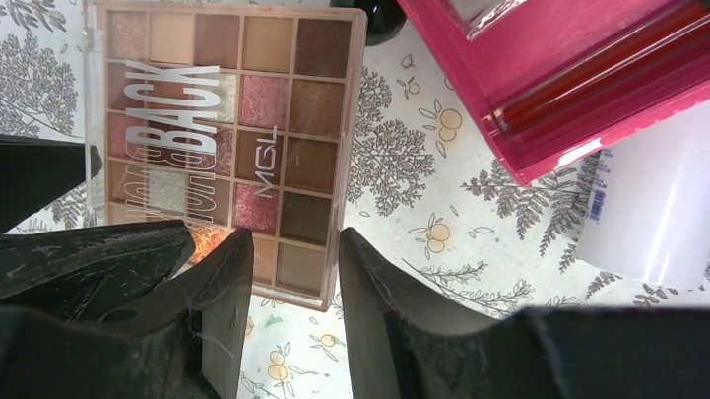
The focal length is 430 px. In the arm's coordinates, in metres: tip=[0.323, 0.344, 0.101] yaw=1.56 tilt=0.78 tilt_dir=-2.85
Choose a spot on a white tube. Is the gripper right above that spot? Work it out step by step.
White tube: at (652, 199)
Going straight down, the gripper lands at: (294, 236)
Error right in the image: about 0.130 m
Error up in the image: about 0.009 m
Image right, in the arm's axes = (cos(yaw), sin(yaw)) = (cos(1.56), sin(1.56)) = (0.011, 1.000)
Image up, in the arm's axes = (-sin(yaw), cos(yaw)) = (-1.000, 0.011)
Move = error right * image right + error up * image up = 0.130 * (0.011, 1.000) + 0.009 * (-1.000, 0.011) = (-0.008, 0.130) m
New position = tip + move = (0.323, 0.344) + (-0.008, 0.130) = (0.315, 0.474) m
Distance to move = sqrt((-0.008)^2 + 0.130^2) = 0.130 m
Lined up (within 0.02 m)? 0.130 >= 0.02, so no
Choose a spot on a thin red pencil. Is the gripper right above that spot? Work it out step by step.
Thin red pencil: at (604, 71)
Going straight down, the gripper lands at: (294, 236)
Error right in the image: about 0.101 m
Error up in the image: about 0.056 m
Image right, in the arm's axes = (cos(yaw), sin(yaw)) = (cos(1.56), sin(1.56)) = (0.011, 1.000)
Image up, in the arm's axes = (-sin(yaw), cos(yaw)) = (-1.000, 0.011)
Move = error right * image right + error up * image up = 0.101 * (0.011, 1.000) + 0.056 * (-1.000, 0.011) = (-0.055, 0.102) m
New position = tip + move = (0.323, 0.344) + (-0.055, 0.102) = (0.268, 0.446) m
Distance to move = sqrt((-0.055)^2 + 0.102^2) = 0.116 m
Lined up (within 0.02 m)? 0.116 >= 0.02, so no
